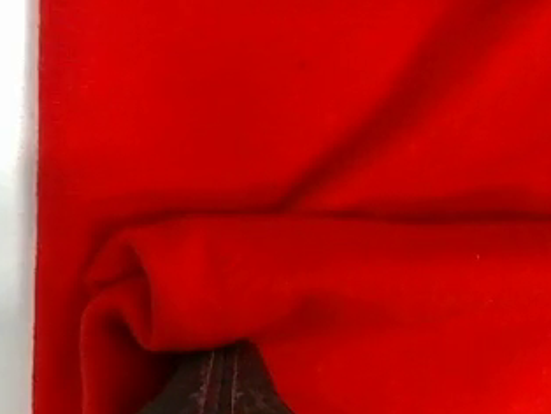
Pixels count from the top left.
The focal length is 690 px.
Question: Estimate how far from the lens the red t-shirt at (478, 197) is. Use millimetres. No need to be exact. Just the number.
Answer: 159

Question: Estimate how far from the lens the point at (329, 232) is. Use millimetres. No need to be exact. Just the number.
Answer: 141

Question: Estimate how far from the lens the point at (167, 185) is. Use millimetres. No need to be exact. Just the number.
Answer: 131

Question: Estimate how far from the lens the point at (171, 7) is. Use millimetres. No need to be exact. Just the number.
Answer: 123

Question: Estimate how far from the lens the point at (178, 244) is. Use millimetres. No need to be exact. Just the number.
Answer: 126

Question: Estimate how far from the lens the point at (471, 314) is. Use millimetres. No need to be exact. Just the number.
Answer: 156

Question: Distance of the point at (88, 25) from the lens in millimetres? No need to be exact. Just the number.
Answer: 118

